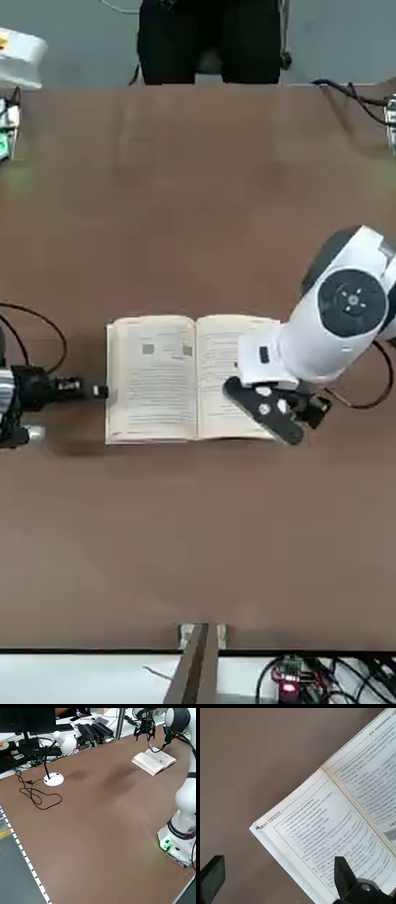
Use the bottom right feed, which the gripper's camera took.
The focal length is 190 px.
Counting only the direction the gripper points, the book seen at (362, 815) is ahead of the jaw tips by 7 in.
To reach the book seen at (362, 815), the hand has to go right.
